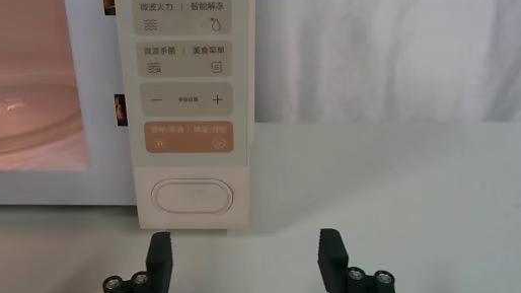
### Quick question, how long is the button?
It's 5.7 cm long.

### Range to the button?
The depth is 28.3 cm.

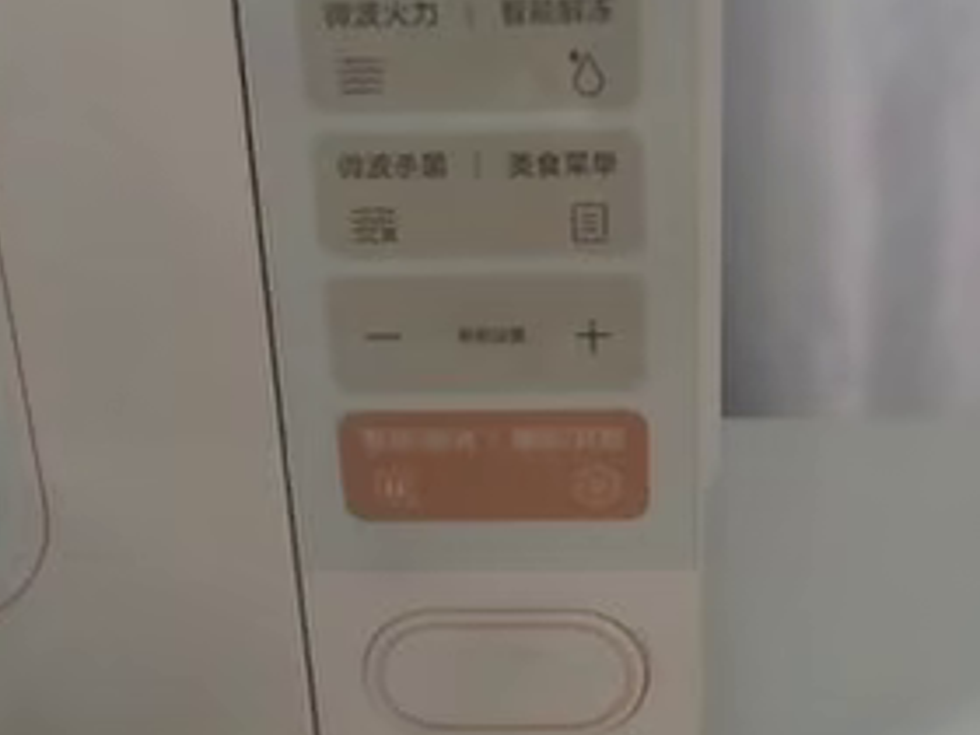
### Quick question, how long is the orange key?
It's 5.9 cm long.

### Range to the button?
The depth is 28.2 cm.

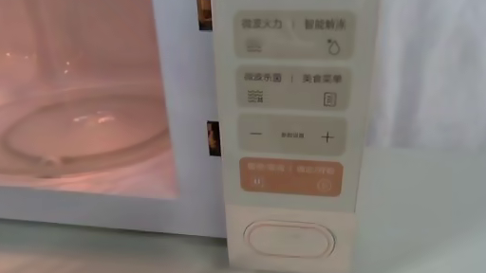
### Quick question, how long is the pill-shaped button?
It's 5.7 cm long.

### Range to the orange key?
The depth is 21.6 cm.

